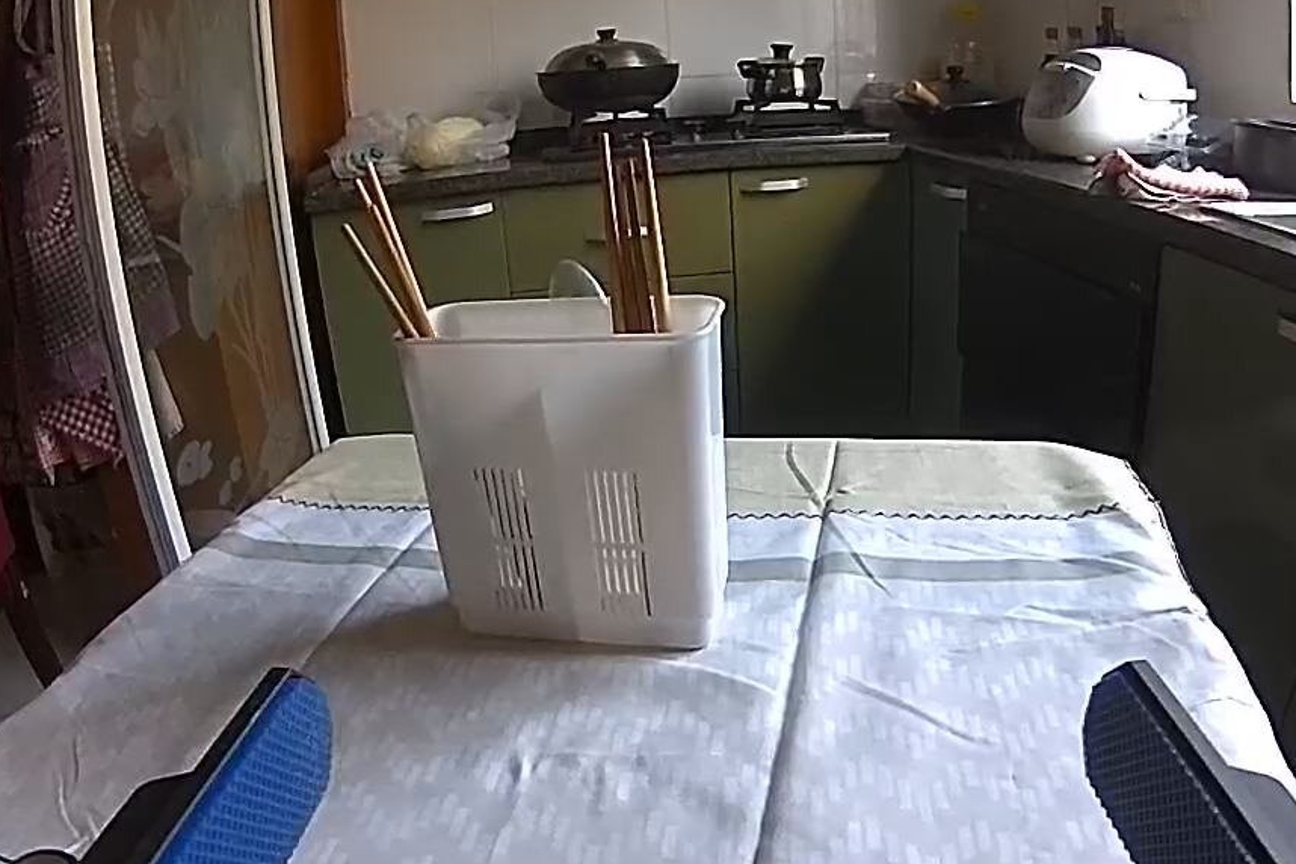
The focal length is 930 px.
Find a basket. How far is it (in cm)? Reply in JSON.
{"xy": [573, 469], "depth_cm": 40.4}
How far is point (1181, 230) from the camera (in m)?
1.047
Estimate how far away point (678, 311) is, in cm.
42.6
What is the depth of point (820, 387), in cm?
208.3
